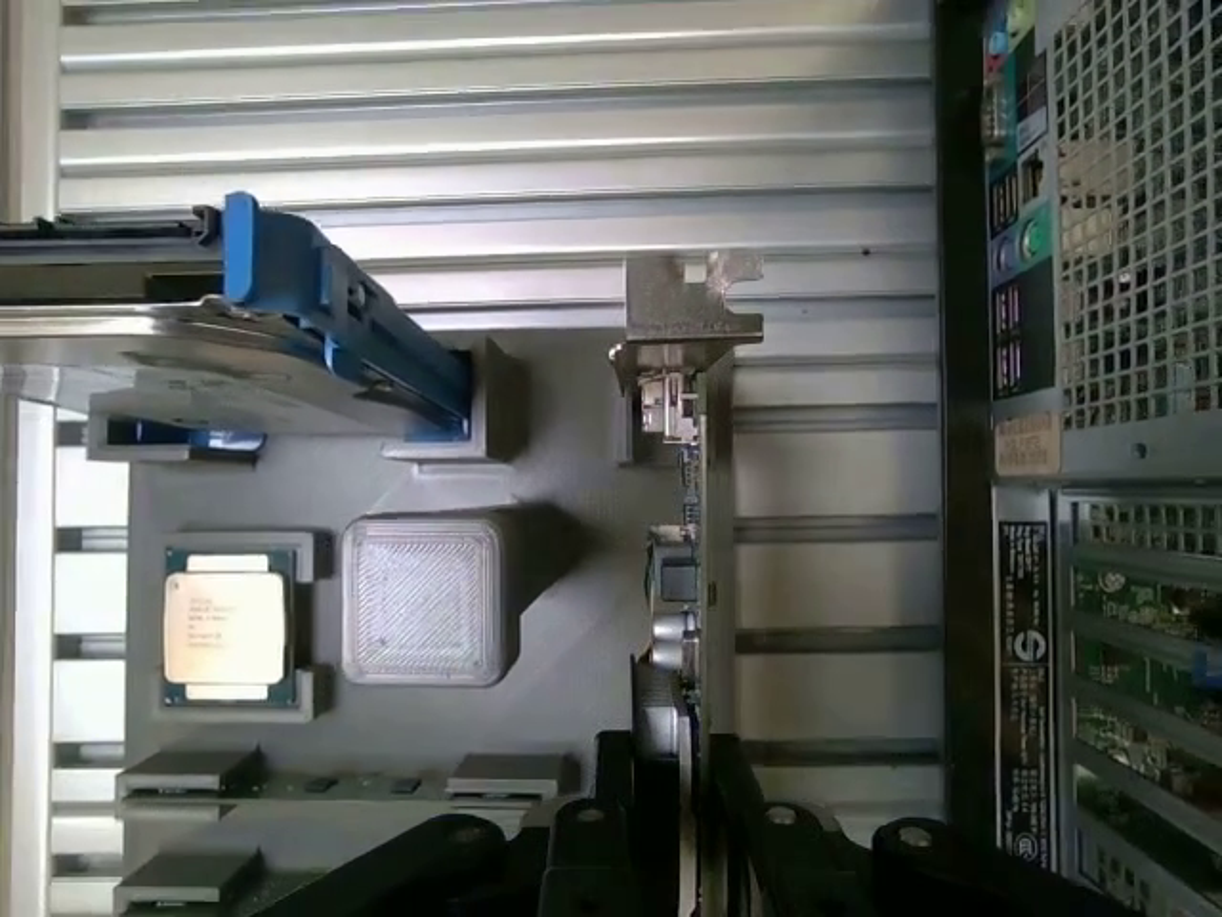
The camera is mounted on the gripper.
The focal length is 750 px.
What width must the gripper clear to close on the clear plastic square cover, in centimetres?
2.7
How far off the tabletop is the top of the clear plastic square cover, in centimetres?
14.8
